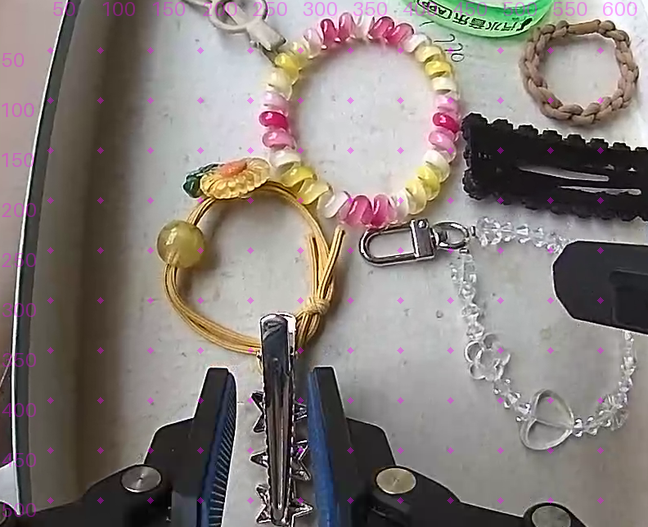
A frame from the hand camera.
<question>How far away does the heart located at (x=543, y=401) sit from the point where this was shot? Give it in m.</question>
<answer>About 0.147 m.</answer>
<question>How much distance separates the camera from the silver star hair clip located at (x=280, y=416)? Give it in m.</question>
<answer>About 0.132 m.</answer>
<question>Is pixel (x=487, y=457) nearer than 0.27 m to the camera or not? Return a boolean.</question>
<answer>True</answer>
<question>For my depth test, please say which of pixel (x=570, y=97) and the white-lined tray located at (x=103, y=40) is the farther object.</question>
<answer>Pixel (x=570, y=97).</answer>
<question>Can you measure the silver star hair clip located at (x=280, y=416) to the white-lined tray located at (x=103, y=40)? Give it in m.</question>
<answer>About 0.131 m.</answer>
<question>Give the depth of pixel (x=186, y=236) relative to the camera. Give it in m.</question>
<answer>About 0.136 m.</answer>
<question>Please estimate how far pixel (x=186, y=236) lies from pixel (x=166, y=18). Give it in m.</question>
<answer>About 0.084 m.</answer>
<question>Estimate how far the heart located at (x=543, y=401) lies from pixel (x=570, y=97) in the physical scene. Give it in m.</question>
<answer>About 0.109 m.</answer>
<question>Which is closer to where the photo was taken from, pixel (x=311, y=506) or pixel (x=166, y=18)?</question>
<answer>Pixel (x=311, y=506).</answer>
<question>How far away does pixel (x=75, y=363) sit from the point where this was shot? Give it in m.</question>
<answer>About 0.133 m.</answer>
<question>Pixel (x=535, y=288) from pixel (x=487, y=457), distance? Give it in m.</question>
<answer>About 0.055 m.</answer>
